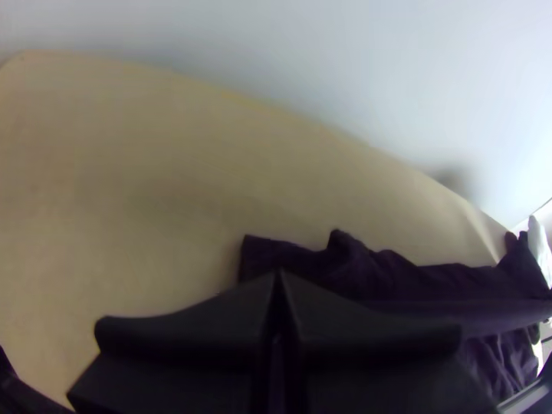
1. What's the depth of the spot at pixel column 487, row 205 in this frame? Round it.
27 in
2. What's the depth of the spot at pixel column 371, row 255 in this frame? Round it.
9 in
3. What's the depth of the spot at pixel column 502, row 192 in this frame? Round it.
25 in
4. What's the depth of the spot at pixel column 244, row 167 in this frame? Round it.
9 in
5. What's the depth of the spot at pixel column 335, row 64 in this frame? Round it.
15 in
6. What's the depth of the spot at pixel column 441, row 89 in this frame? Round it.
15 in
